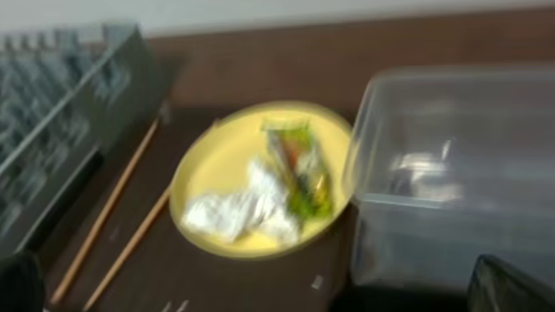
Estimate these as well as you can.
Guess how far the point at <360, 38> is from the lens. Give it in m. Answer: 0.586
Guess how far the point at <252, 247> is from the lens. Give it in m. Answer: 0.379
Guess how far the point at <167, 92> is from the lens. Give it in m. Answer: 0.603
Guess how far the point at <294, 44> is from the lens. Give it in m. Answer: 0.613
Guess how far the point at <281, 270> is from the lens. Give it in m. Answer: 0.359
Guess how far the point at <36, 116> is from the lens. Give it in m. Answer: 0.597
